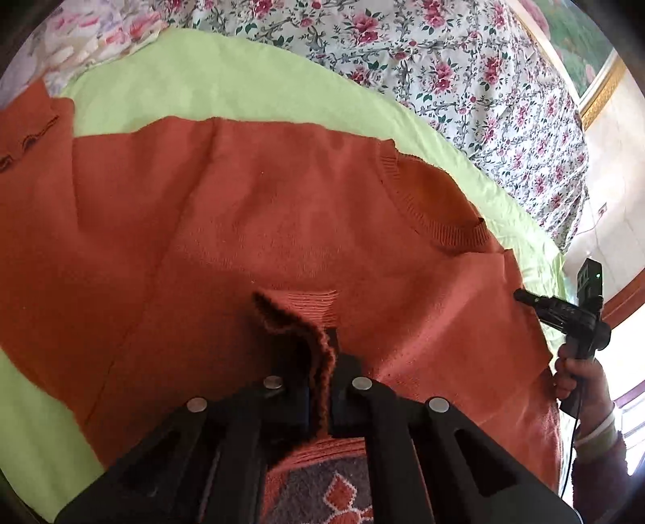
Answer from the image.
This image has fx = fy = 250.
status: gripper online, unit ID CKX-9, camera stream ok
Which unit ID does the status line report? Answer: The unit ID is CKX-9.
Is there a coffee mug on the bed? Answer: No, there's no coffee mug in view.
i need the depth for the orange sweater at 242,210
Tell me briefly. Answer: About 142mm from the camera.
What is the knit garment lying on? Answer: It's lying on the light green sheet.
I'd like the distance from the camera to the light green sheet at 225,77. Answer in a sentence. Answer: The camera is 185mm from the light green sheet at 225,77.
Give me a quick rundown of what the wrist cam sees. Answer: A rust-orange knit sweater is spread over a light green sheet, with a black gripper pinching part of it at the bottom. Floral fabric lies beyond the sheet, and on the right a hand holds a black handheld device with a cable. Part of a gold-edged frame shows at the top right.
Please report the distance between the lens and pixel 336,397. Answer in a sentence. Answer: It's roughly 75mm from the lens.
